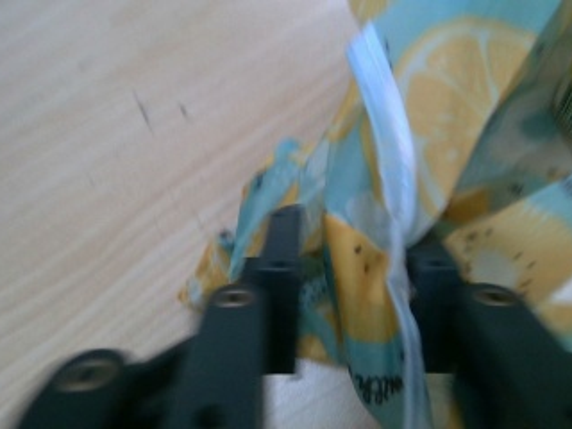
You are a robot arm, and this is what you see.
### Find the distance between pixel <186, 79> and the camera. Tell me briefly.
Approximately 229 millimeters.

### Hey, which is nearer the camera, pixel <0, 24> or pixel <215, 197>? Tell me briefly.
pixel <215, 197>

### How far apart are pixel <0, 24> and pixel <277, 77> in real space, point to point? Tell me briefly.
They're about 263 millimeters apart.

### Give an estimate of the distance between pixel <372, 313> and pixel <231, 58>. Tell me briefly.
They're about 190 millimeters apart.

### Pixel <444, 165> closer than pixel <231, 58>? Return a boolean.
true

### Which is at a greater distance from the camera, pixel <372, 313> or pixel <277, 77>? Tell me briefly.
Pixel <277, 77> is the more distant one.

